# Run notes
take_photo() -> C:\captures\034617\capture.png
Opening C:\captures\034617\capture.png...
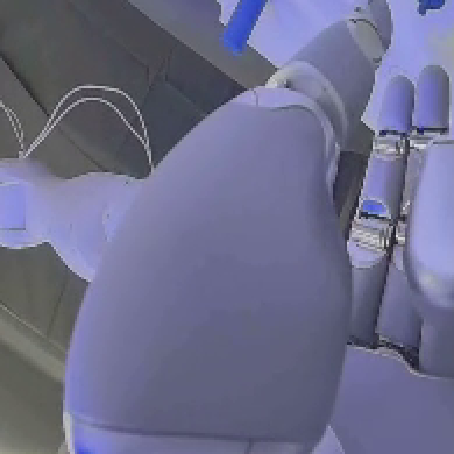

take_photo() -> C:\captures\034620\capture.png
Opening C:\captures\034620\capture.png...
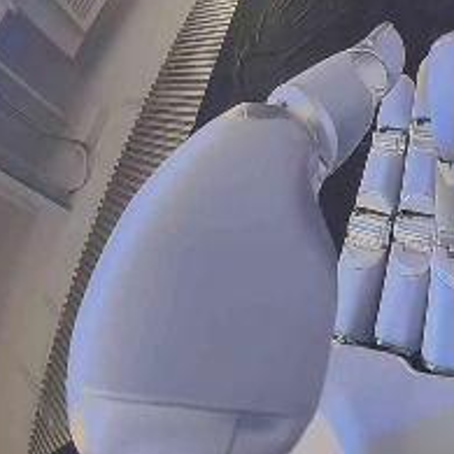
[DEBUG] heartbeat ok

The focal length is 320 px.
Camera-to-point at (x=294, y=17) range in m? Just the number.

1.01

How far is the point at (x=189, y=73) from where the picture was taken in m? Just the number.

1.28

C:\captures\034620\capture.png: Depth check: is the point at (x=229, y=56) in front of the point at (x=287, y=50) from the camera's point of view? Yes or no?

No

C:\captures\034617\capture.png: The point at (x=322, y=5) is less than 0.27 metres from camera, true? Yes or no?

Yes

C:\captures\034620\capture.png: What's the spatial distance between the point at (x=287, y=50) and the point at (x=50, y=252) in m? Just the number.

1.31

